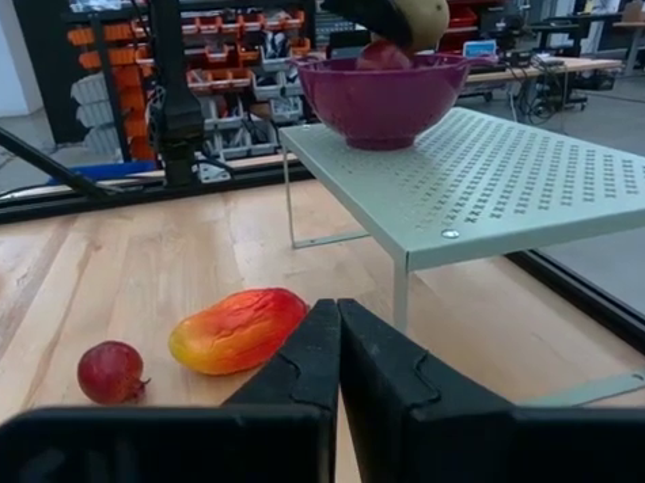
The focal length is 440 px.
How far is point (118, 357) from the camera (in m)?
0.34
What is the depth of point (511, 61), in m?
2.62
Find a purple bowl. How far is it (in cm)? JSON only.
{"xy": [378, 107], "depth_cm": 34.8}
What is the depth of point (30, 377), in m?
0.39
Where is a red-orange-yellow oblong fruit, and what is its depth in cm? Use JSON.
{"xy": [230, 338], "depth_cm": 35.4}
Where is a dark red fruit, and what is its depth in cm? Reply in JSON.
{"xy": [109, 365], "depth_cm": 33.5}
